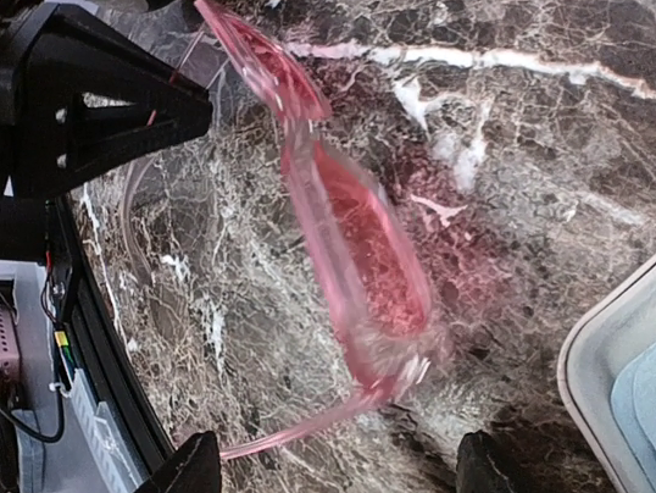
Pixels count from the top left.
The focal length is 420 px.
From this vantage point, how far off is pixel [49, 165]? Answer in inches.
5.3
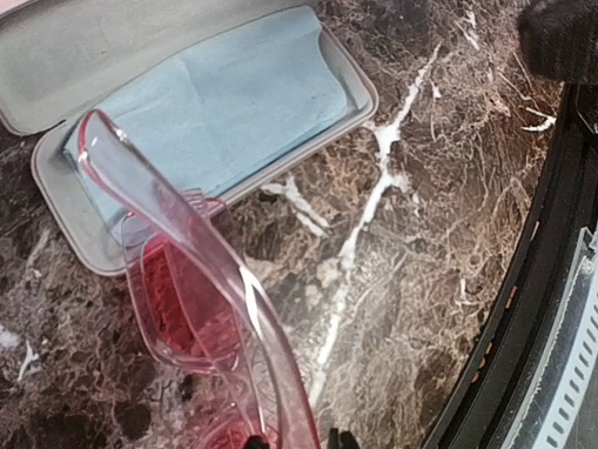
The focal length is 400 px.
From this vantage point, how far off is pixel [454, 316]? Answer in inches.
8.1
